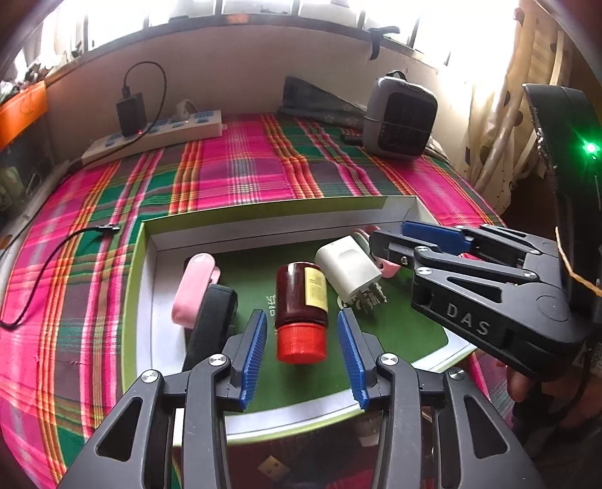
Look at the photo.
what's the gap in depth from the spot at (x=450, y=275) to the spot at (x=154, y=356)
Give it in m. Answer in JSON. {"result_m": 0.034}
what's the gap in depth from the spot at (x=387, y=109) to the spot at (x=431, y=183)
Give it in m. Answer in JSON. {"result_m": 0.049}
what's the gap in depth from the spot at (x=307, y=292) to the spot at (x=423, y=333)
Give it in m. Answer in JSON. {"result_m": 0.026}
